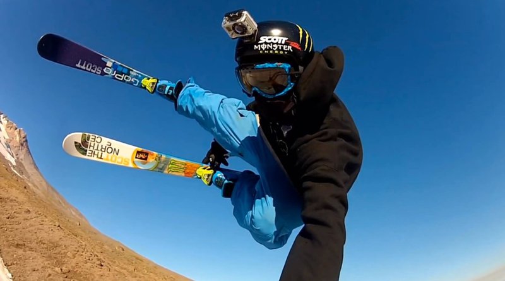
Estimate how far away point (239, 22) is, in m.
0.696
